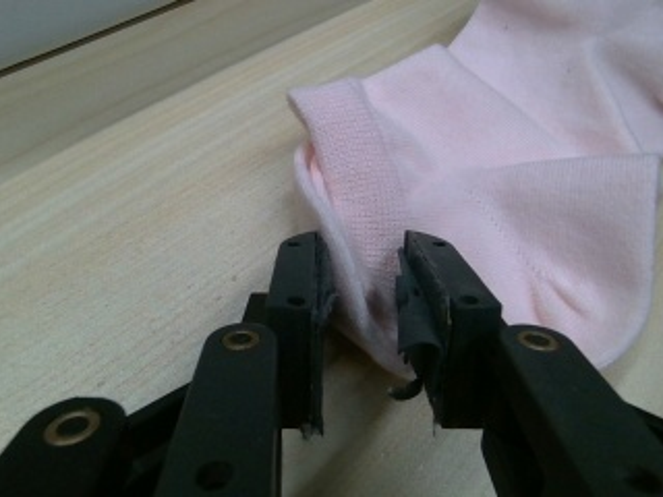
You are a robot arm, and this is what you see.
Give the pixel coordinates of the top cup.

not in this picture

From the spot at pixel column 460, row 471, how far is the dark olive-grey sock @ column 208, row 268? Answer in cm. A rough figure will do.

not found

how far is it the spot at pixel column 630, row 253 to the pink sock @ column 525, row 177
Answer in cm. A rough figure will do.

~3 cm

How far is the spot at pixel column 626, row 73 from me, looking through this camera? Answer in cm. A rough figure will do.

~16 cm

